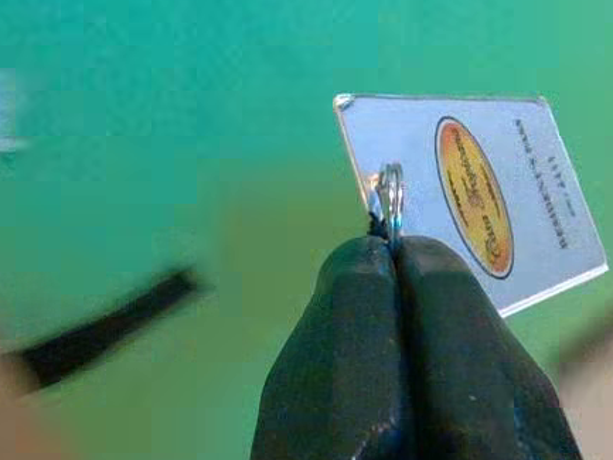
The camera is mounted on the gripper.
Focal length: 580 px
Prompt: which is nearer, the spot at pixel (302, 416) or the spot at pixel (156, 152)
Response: Closer: the spot at pixel (302, 416)

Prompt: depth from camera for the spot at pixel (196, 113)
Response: It's about 20.2 centimeters away.

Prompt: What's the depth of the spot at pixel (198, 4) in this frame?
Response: 19.1 centimeters from the camera.

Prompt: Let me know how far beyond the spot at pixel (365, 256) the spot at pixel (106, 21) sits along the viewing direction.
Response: My estimate is 9.1 centimeters.

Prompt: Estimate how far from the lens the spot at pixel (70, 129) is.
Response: Roughly 18.4 centimeters.

